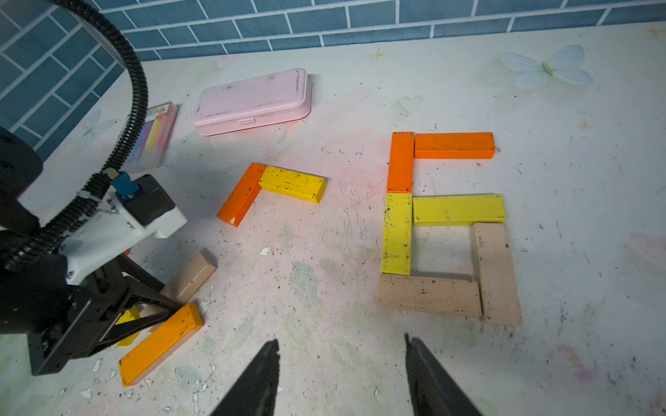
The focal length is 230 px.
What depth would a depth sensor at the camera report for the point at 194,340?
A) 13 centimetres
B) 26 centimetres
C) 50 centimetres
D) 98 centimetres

B)

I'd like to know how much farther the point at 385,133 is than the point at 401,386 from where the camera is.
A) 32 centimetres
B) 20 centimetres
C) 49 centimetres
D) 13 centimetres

D)

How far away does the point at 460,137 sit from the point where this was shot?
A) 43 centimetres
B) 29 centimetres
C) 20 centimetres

B)

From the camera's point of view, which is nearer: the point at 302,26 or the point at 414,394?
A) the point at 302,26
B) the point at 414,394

B)

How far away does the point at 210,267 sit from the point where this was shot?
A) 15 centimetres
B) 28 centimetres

B)

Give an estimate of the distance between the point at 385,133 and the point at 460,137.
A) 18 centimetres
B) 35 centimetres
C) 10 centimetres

C)

